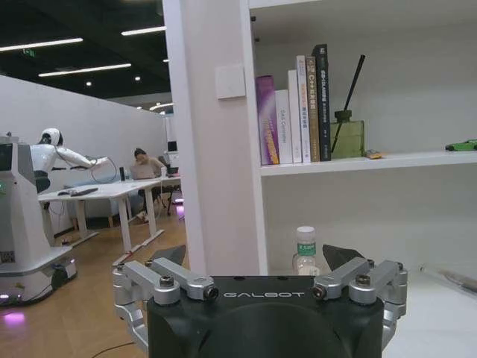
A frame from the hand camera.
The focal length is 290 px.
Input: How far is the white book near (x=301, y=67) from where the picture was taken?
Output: around 65.3 centimeters
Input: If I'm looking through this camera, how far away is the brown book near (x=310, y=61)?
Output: around 64.9 centimeters
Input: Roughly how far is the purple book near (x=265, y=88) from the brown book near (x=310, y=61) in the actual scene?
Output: around 11.3 centimeters
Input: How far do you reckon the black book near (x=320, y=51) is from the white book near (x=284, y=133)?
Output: around 19.2 centimeters
